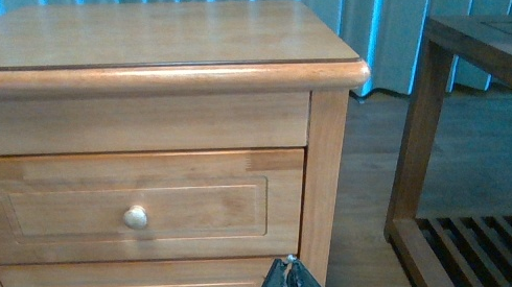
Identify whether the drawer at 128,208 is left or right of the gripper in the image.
Left
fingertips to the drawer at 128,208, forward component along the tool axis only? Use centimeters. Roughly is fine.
31 centimetres
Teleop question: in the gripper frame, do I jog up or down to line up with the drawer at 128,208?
Down
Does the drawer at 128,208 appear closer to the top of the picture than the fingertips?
Yes
